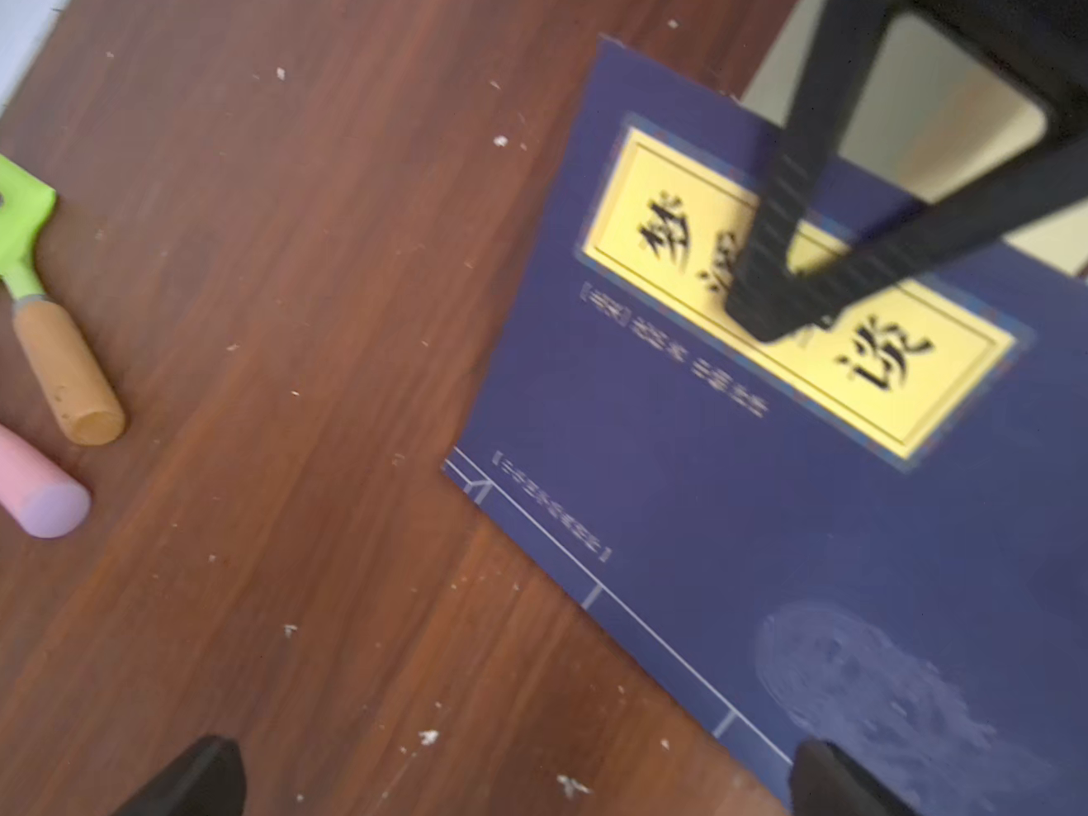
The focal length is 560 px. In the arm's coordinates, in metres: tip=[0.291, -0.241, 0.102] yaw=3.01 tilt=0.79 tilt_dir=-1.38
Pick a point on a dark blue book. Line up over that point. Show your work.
Dark blue book: at (938, 533)
Going straight down, the gripper lands at: (602, 673)
Error right in the image: about 0.078 m
Error up in the image: about 0.034 m
Image right, in the arm's axes = (cos(yaw), sin(yaw)) = (cos(3.01), sin(3.01)) = (-0.991, 0.131)
Image up, in the arm's axes = (-sin(yaw), cos(yaw)) = (-0.131, -0.991)
Move = error right * image right + error up * image up = 0.078 * (-0.991, 0.131) + 0.034 * (-0.131, -0.991) = (-0.082, -0.023) m
New position = tip + move = (0.291, -0.241) + (-0.082, -0.023) = (0.209, -0.264) m
Distance to move = sqrt((-0.082)^2 + (-0.023)^2) = 0.085 m
Lined up to begin with (within 0.02 m)? 0.085 >= 0.02, so no
